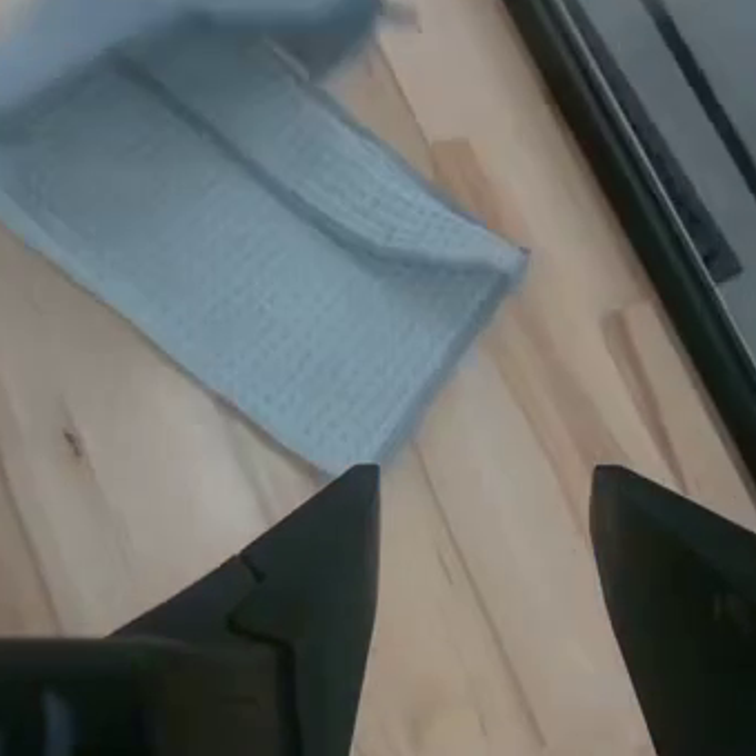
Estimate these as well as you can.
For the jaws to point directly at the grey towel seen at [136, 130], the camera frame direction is up.
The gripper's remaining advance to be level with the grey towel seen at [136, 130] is 0.234 metres.
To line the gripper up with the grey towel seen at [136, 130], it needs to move 0.134 metres to the left.
